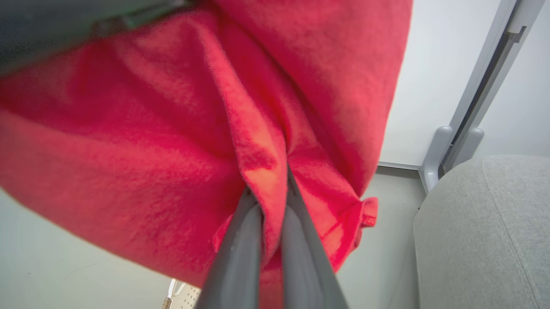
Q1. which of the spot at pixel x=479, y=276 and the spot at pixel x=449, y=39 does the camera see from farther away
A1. The spot at pixel x=449, y=39

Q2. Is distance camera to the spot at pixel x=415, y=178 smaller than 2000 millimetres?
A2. Yes

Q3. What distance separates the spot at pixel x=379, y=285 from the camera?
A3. 510 millimetres

